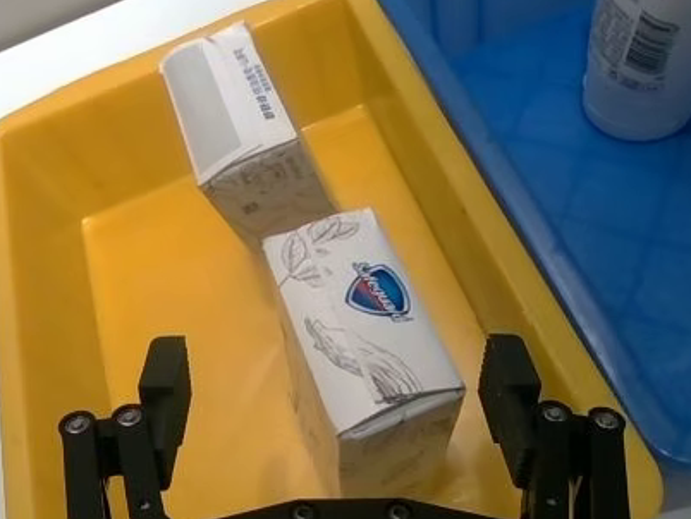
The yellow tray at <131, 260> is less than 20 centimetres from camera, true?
no

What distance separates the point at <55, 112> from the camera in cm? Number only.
28.6

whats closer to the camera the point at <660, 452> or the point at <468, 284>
point at <660, 452>

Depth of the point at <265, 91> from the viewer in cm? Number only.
21.5

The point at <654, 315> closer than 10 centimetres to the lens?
no

